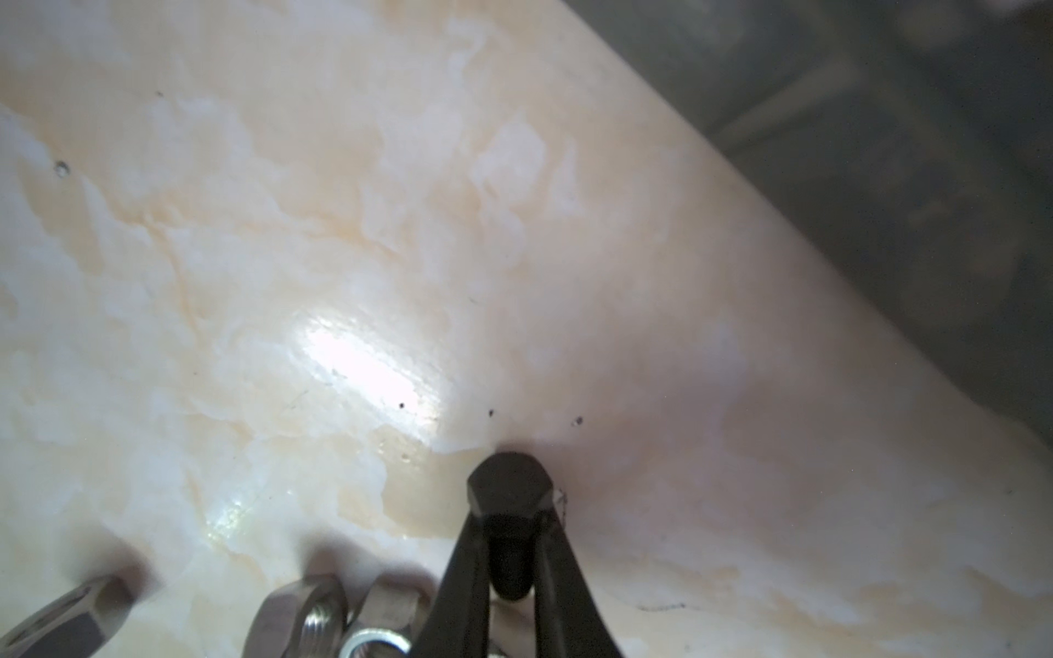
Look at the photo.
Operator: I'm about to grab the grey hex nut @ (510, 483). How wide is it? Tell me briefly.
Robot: roughly 20 mm
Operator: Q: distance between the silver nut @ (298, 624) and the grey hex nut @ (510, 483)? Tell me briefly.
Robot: Straight line: 62 mm.
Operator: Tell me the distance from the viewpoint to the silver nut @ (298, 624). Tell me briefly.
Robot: It's about 91 mm away.
